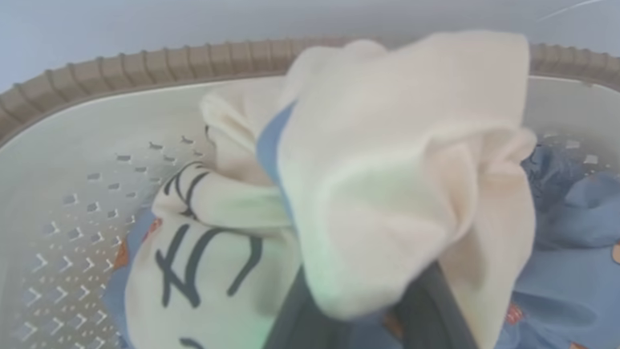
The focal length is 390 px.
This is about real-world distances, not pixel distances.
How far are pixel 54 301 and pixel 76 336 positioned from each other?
2.3 centimetres

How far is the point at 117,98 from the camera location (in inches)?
5.87

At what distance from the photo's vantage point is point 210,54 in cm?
15.1

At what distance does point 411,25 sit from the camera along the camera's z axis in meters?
0.187

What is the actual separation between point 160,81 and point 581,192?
176 millimetres

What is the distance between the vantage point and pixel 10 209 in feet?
0.500

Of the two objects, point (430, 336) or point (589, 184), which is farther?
point (589, 184)

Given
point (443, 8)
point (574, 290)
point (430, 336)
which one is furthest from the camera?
point (443, 8)

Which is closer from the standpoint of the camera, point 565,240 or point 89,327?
point 565,240

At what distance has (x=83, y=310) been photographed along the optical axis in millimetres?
197

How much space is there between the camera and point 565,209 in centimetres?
15.3

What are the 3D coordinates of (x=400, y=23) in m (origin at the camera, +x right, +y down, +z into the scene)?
(0.044, -0.073, 0.185)

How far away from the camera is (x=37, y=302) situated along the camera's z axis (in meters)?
0.172

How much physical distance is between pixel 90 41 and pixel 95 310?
4.94 inches

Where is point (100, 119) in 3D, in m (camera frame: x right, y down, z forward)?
(-0.073, -0.020, 0.154)

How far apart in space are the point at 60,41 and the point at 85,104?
0.245 ft

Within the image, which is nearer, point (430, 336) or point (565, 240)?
point (430, 336)

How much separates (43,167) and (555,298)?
203 millimetres

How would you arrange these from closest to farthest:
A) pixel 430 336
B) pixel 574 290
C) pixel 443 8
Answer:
pixel 430 336
pixel 574 290
pixel 443 8

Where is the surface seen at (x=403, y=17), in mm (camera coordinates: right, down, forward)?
(44, -75, 180)

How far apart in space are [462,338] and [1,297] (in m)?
0.164

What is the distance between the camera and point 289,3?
0.559ft

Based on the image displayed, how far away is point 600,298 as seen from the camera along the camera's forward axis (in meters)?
0.143
